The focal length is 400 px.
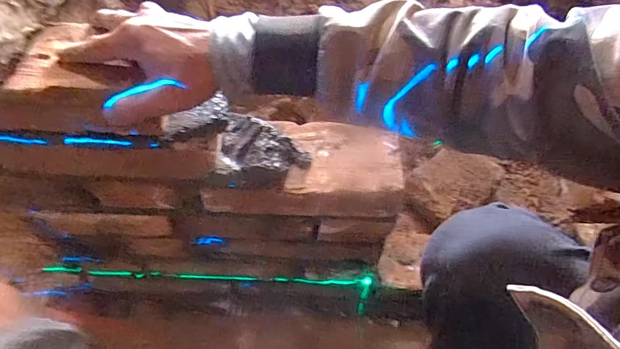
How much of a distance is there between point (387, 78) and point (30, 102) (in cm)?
30.8

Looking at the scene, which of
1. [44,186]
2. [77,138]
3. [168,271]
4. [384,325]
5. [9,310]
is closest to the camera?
[9,310]

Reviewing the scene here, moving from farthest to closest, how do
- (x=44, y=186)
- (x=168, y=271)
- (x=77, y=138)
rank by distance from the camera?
1. (x=168, y=271)
2. (x=44, y=186)
3. (x=77, y=138)

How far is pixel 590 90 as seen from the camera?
260 mm

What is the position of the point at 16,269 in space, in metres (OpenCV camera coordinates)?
(-0.469, 0.152, 0.639)

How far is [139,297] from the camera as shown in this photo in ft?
2.390

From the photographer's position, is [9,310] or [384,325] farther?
[384,325]

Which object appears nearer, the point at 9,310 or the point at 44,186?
the point at 9,310

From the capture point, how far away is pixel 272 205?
1.547ft

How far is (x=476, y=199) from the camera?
862 mm

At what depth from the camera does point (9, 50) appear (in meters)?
0.339

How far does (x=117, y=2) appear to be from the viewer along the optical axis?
57.8cm

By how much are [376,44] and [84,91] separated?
9.78 inches

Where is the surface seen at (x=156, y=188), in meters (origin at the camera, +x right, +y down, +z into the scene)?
(-0.174, 0.015, 0.452)

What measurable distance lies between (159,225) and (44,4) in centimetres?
27.4

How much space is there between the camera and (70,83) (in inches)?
13.53

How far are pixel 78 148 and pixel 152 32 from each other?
153mm

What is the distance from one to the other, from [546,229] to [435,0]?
110.0 cm

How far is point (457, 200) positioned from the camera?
845 millimetres

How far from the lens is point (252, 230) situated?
20.64 inches

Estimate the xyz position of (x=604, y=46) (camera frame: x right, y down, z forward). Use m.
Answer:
(0.191, -0.083, 0.259)

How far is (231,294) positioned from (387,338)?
0.286 meters
